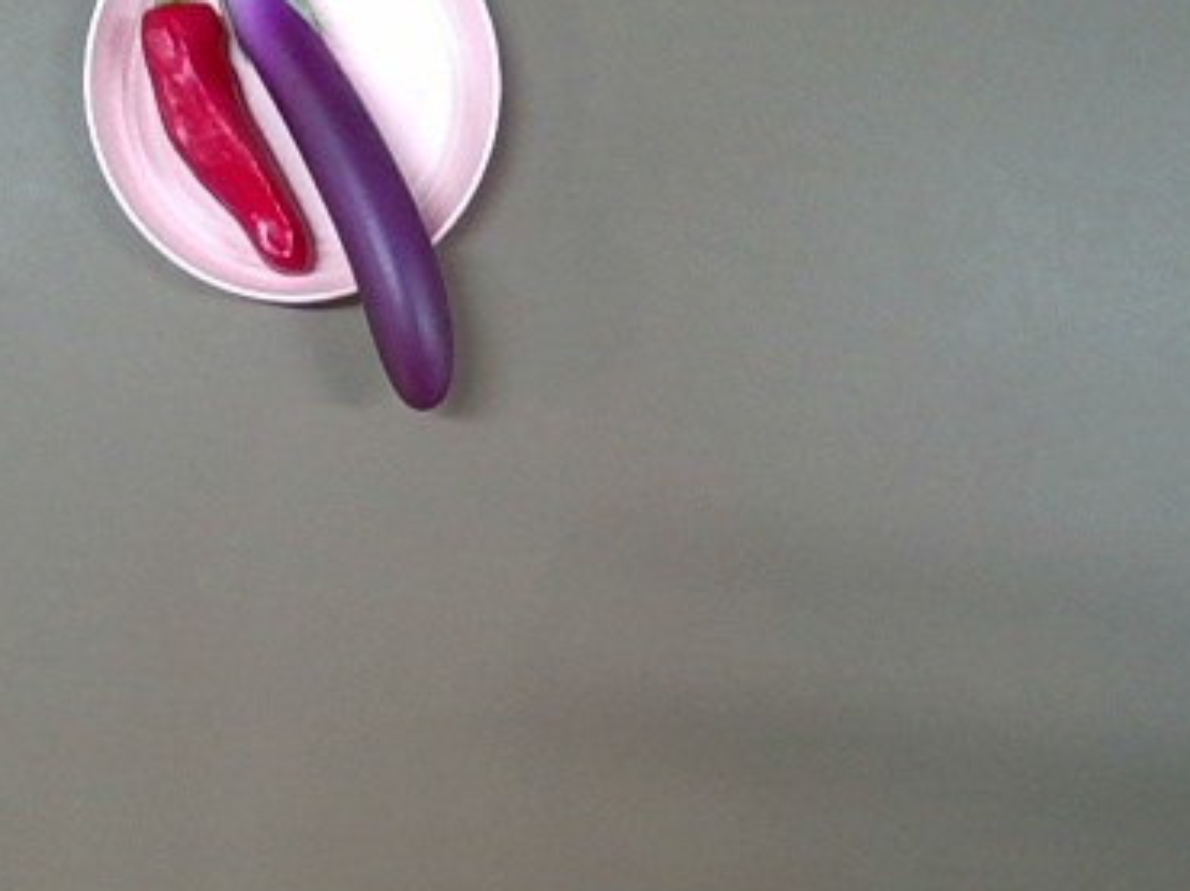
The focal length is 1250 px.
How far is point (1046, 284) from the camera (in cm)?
62.5
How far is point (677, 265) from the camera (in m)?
0.628
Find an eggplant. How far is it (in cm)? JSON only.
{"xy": [358, 178], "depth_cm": 56.3}
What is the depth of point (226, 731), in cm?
68.2
